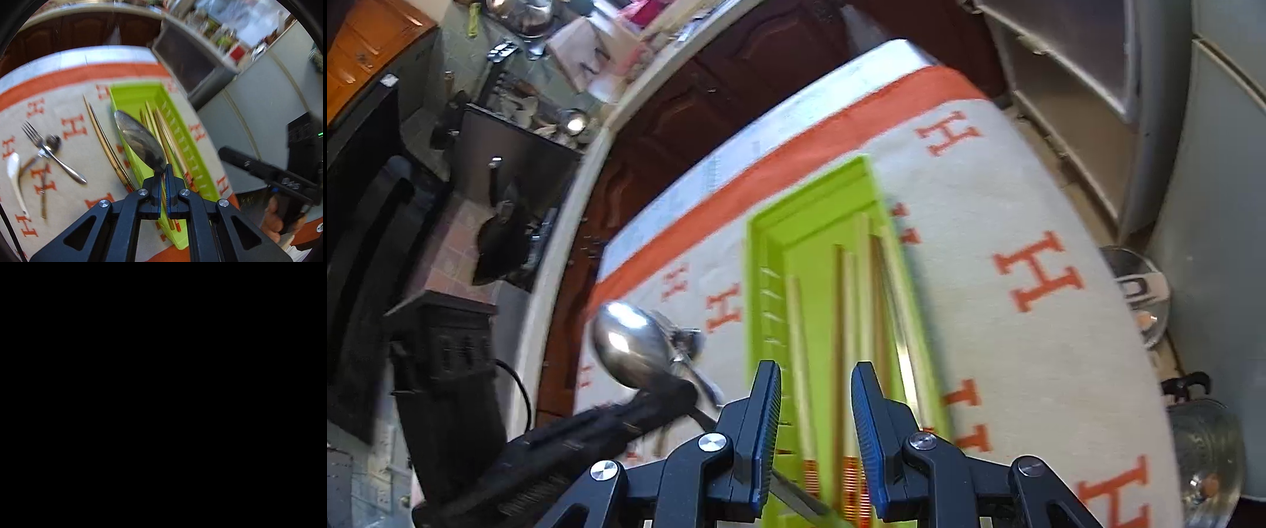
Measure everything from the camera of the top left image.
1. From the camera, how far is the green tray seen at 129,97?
24.1 centimetres
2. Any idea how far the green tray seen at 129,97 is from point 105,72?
11.0 centimetres
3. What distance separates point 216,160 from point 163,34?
92.2 centimetres
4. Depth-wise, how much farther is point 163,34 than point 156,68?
34.4 centimetres
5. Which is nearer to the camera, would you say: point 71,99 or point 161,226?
point 161,226
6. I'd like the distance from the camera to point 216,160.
29.6 centimetres
